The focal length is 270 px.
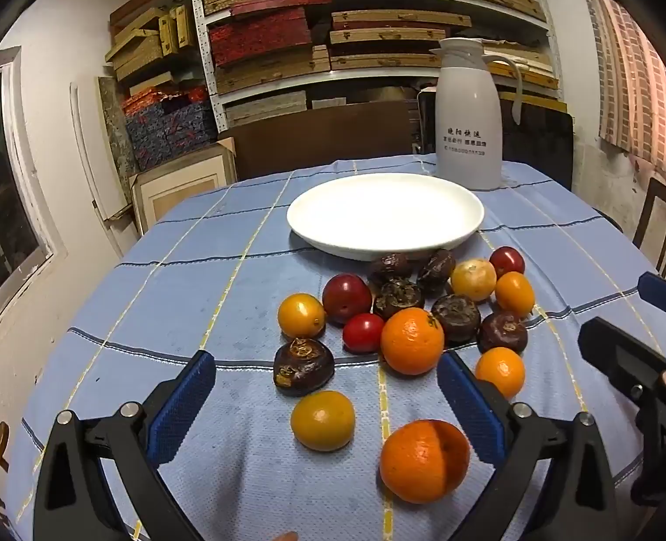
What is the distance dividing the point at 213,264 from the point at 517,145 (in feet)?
5.170

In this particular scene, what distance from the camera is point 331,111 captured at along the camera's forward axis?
105.4 centimetres

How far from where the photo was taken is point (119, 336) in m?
0.238

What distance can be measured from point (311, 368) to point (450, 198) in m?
0.323

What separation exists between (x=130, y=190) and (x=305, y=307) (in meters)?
1.515

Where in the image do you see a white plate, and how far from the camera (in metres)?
(386, 216), 0.363 metres

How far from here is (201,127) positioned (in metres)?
1.121

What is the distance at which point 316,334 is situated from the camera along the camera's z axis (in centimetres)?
21.5

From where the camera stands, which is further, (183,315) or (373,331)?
(183,315)

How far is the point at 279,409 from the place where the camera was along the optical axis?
0.163 metres

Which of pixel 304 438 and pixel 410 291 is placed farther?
pixel 410 291

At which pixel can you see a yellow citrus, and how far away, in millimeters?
(323, 420), 124 millimeters

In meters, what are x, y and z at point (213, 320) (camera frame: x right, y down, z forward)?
(-0.119, 0.050, 0.246)

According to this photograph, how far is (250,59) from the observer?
2.899ft

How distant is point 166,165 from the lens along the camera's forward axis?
1.100 m

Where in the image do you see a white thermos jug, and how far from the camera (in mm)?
(471, 117), 366 mm

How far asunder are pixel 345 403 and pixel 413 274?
15.3 centimetres

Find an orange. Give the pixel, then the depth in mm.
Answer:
(424,461), 91 mm

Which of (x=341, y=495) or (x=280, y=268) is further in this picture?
(x=280, y=268)

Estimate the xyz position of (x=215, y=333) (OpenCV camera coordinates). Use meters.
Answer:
(-0.111, 0.059, 0.232)

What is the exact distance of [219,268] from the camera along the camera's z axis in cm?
32.6
